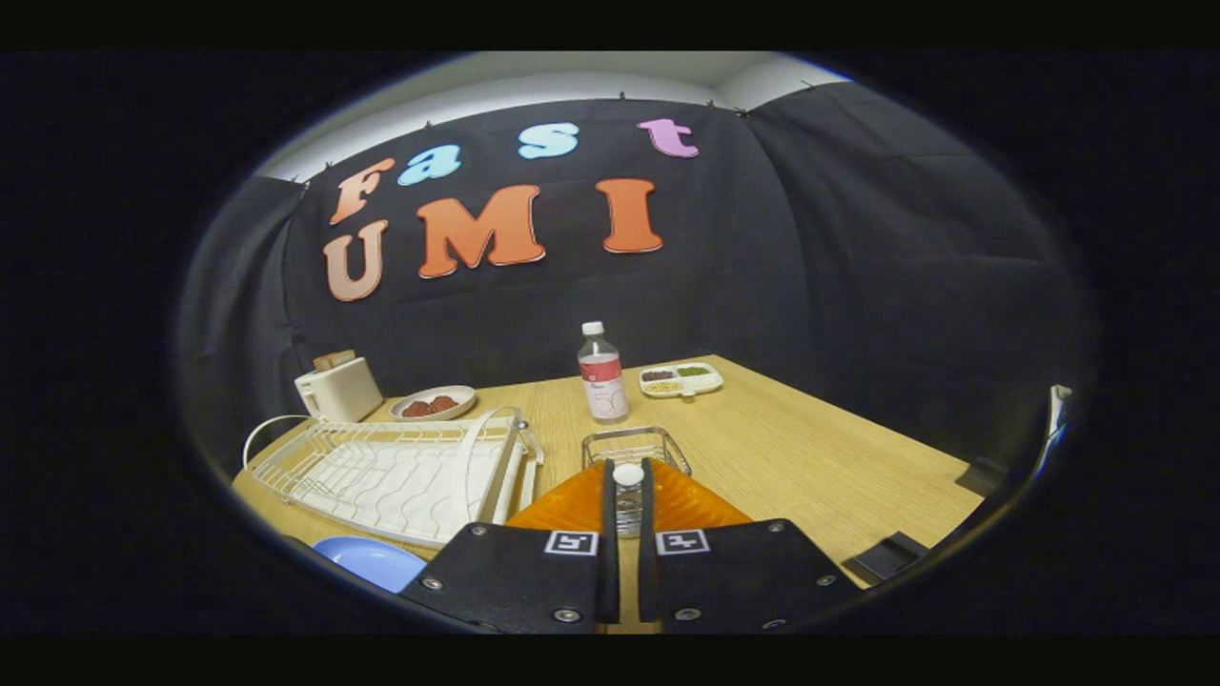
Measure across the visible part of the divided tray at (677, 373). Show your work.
True size ≈ 15.8 cm
Edge pixels: (638, 383), (721, 377)
Size in the image = √((721 − 638)² + (383 − 377)²) = 83 px
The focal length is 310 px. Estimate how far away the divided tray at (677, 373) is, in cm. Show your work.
Distance = focal length × true size / size in the image = 310 × 15.8 / 83 = 59.0 cm
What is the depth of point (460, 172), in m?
0.632
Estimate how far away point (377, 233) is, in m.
0.629
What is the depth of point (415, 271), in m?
0.676
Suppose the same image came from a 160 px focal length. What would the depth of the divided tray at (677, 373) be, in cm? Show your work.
Distance = focal length × true size / size in the image = 160 × 15.8 / 83 = 30.5 cm
